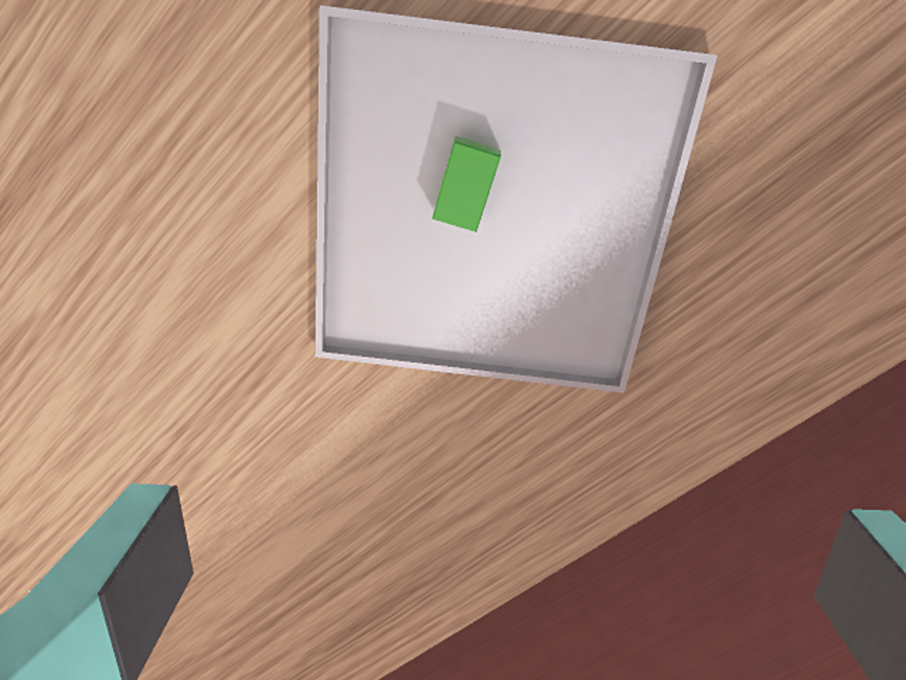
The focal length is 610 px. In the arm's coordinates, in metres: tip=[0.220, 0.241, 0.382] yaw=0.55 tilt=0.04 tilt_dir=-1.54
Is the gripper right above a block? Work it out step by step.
Block: at (466, 183)
Spot straight below the gripper: (486, 182)
Error right in the picture ≈ -0.013 m
Error up in the picture ≈ -0.002 m
Picture right, in the arm's axes = (cos(yaw), sin(yaw)) = (cos(0.55), sin(0.55)) = (0.853, 0.523)
Picture up, in the arm's axes = (-sin(yaw), cos(yaw)) = (-0.523, 0.853)
Move = error right * picture right + error up * picture up = -0.013 * (0.853, 0.523) + (-0.002) * (-0.523, 0.853) = (-0.010, -0.009) m
Goal = tip + move = (0.220, 0.241) + (-0.010, -0.009) = (0.210, 0.232) m
Distance to move = sqrt((-0.010)^2 + (-0.009)^2) = 0.013 m
Lined up (within 0.02 m)? 0.013 < 0.02, so yes
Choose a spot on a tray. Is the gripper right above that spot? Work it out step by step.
Tray: at (544, 213)
Spot straight below the gripper: (486, 182)
Error right in the picture ≈ 0.037 m
Error up in the picture ≈ -0.022 m
Picture right, in the arm's axes = (cos(yaw), sin(yaw)) = (cos(0.55), sin(0.55)) = (0.853, 0.523)
Picture up, in the arm's axes = (-sin(yaw), cos(yaw)) = (-0.523, 0.853)
Move = error right * picture right + error up * picture up = 0.037 * (0.853, 0.523) + (-0.022) * (-0.523, 0.853) = (0.043, 0.001) m
Goal = tip + move = (0.220, 0.241) + (0.043, 0.001) = (0.263, 0.242) m
Distance to move = sqrt(0.043^2 + 0.001^2) = 0.043 m
Lined up (within 0.02 m)? 0.043 >= 0.02, so no
